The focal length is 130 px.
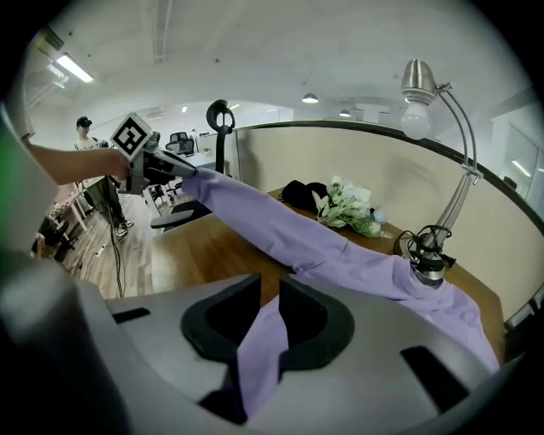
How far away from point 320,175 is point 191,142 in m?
2.57

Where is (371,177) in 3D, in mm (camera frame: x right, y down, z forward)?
(317, -107, 337)

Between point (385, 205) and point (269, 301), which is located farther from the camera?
point (385, 205)

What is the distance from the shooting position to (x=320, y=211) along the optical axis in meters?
0.32

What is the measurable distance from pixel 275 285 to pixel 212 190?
0.771 ft

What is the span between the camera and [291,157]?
56.9cm

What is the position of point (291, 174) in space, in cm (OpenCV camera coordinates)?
(9.7, -18.1, 60.5)

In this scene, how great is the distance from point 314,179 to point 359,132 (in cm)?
24.7

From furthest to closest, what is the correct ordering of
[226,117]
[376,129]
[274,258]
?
[226,117], [376,129], [274,258]

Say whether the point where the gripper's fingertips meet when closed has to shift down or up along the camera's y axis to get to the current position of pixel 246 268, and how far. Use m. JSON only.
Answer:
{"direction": "down", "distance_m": 0.057}

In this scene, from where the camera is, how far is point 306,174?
53.4 cm

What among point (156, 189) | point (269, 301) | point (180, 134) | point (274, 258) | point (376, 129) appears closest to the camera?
point (269, 301)

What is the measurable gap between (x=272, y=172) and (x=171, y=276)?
0.65 m

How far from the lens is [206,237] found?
0.991 feet

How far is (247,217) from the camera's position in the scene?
254mm

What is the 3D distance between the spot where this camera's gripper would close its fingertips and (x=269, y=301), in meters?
0.12

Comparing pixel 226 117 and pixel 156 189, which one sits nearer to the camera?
pixel 226 117

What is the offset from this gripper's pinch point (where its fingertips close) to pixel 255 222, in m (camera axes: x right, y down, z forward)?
(-0.024, -0.032, 0.145)

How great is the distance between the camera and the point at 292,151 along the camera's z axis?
0.55 metres

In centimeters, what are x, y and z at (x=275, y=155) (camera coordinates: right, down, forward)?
(2.4, -29.6, 64.5)

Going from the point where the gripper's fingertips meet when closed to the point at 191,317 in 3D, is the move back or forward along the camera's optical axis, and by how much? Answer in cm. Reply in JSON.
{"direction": "back", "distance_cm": 6.2}

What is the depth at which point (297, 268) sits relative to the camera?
0.693ft

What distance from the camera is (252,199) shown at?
260mm

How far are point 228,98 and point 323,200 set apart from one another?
15.974 ft

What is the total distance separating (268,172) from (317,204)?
47.5 cm

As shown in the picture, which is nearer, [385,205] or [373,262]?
[373,262]

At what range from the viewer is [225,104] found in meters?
0.57
